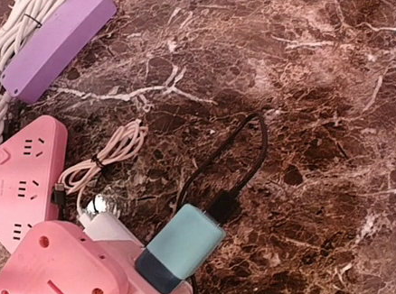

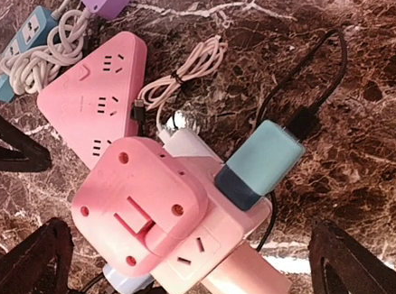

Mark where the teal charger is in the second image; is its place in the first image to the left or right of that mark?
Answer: left
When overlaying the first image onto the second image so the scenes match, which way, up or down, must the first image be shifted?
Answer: up
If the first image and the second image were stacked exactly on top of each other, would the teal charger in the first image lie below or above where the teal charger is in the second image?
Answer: below
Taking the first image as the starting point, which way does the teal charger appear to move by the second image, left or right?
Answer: right
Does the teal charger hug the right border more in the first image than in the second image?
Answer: no
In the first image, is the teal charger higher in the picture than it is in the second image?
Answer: no
